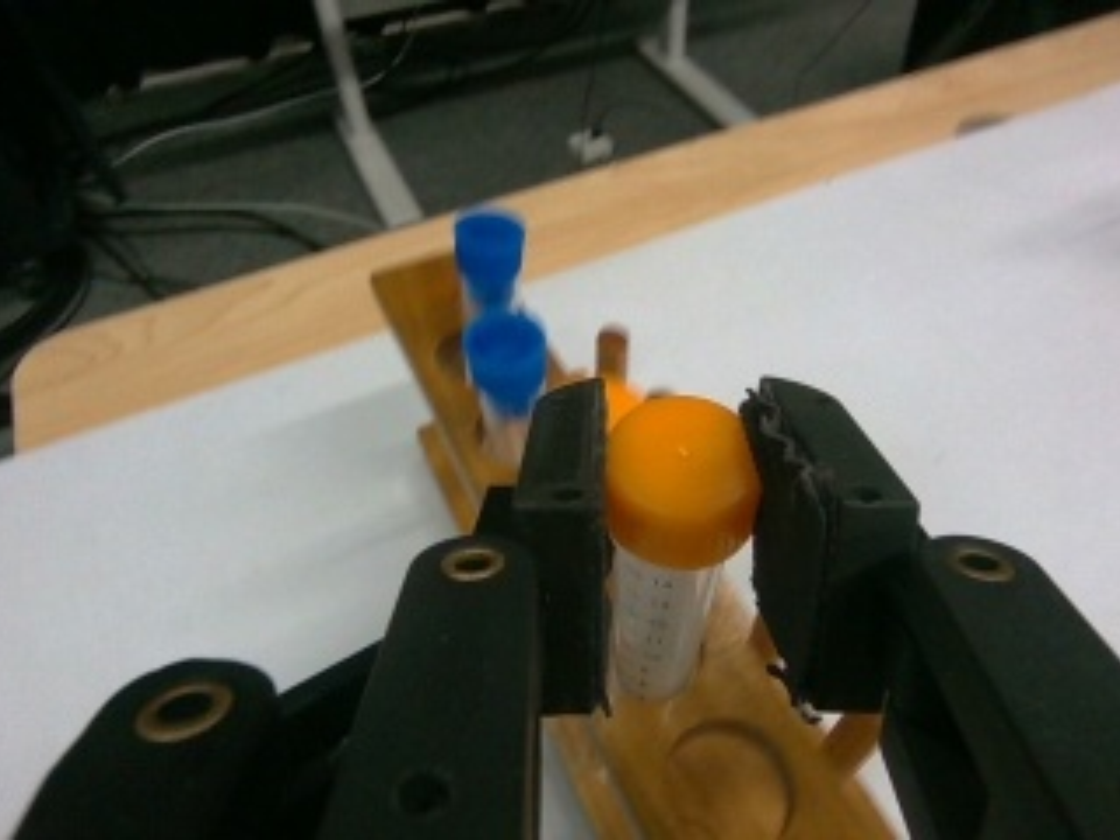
**Question:** Can I get the width of the blue cap at (502, 337)?
**Answer:** ~1.5 centimetres

**Question:** What's the 3D distance the blue cap at (502, 337) to the orange-capped tube at (677, 470)?
**Answer:** ~7.0 centimetres

**Question:** Which one is deeper in the image, the blue cap at (502, 337) or the orange-capped tube at (677, 470)?
**Answer:** The blue cap

